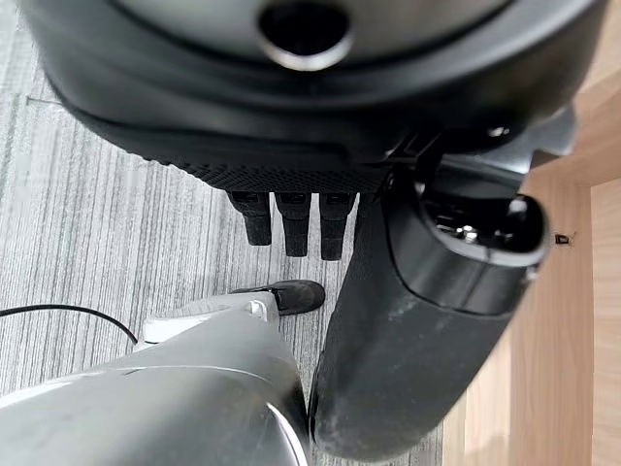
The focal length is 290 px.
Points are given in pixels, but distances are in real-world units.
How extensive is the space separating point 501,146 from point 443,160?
0.036 feet

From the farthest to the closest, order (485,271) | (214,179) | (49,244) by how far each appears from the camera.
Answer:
(49,244), (214,179), (485,271)

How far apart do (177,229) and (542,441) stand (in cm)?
75.4

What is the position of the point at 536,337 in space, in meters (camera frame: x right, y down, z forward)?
(0.378, 0.167, 0.526)

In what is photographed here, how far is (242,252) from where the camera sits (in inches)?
21.61

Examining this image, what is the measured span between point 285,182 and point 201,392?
63 mm

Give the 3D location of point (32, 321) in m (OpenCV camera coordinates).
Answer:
(-0.481, 0.128, 0.477)

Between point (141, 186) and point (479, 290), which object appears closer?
point (479, 290)

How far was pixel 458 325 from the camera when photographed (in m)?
0.056

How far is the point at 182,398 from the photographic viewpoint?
3.03 inches

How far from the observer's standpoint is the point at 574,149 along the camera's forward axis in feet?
1.634

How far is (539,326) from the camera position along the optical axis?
20.80 inches

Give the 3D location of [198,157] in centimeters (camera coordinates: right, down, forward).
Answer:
(-2.7, -1.8, 6.2)

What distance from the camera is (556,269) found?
54.4 cm

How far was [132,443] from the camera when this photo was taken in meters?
0.057

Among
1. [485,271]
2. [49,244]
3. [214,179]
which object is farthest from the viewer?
[49,244]

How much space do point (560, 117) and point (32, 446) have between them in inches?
4.57

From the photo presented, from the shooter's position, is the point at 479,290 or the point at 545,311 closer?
the point at 479,290

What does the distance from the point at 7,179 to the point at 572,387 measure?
41.77 inches

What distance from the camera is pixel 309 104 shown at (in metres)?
0.049

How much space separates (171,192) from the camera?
1.764ft

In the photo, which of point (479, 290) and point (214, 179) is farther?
point (214, 179)

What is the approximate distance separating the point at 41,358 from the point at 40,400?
0.588 m
